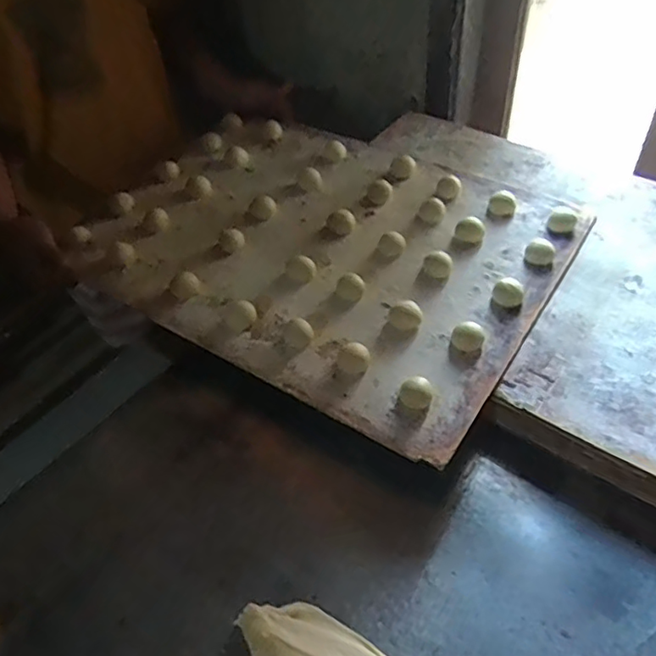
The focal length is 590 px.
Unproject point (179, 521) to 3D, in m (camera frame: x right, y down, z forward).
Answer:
(-0.147, 0.191, 0.577)

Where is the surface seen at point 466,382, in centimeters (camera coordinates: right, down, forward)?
(13.8, 5.4, 58.3)

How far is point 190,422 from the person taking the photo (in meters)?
0.659

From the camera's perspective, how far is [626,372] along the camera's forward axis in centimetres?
58.2

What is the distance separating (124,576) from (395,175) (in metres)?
0.591

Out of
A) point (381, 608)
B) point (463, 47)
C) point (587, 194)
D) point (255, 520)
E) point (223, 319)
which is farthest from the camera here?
point (463, 47)

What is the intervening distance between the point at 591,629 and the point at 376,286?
15.35 inches

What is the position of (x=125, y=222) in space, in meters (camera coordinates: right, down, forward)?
(-0.282, -0.147, 0.813)

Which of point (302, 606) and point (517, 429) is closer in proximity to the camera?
point (302, 606)

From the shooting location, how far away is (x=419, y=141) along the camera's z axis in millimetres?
904

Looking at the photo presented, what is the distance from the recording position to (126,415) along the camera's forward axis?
2.132 feet

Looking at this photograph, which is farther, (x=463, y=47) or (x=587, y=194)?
(x=463, y=47)

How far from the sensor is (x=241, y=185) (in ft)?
2.769

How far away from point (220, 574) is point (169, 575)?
0.047 meters

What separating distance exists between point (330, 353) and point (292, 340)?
4.6 cm

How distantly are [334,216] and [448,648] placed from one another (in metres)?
0.495

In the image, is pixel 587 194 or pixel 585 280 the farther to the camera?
pixel 587 194

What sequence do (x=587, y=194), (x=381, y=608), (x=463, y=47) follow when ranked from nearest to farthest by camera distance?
(x=381, y=608) < (x=587, y=194) < (x=463, y=47)

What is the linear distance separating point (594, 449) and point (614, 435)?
23mm

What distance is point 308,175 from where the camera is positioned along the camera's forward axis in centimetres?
83.5

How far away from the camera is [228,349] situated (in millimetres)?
636

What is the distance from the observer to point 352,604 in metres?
0.500

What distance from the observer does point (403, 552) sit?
1.735ft
